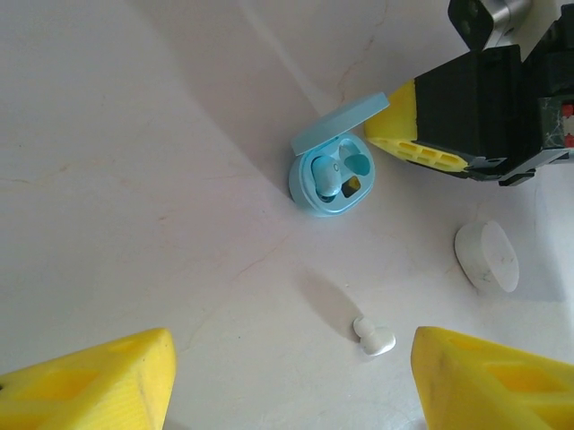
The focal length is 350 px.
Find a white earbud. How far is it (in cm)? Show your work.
Position in the image: (373, 338)
Endpoints: (355, 318), (387, 350)
Size in pixels = √((387 - 355)² + (350 - 318)²) = 45 px
Physical size ≈ 2.5 cm
Distance = focal length · physical size / size in pixels = 350 · 2.5 / 45 = 19.4 cm
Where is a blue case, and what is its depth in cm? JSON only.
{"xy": [332, 175], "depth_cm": 18.1}
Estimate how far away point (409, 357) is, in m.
0.227
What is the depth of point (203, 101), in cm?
17.6
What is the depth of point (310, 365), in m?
0.185
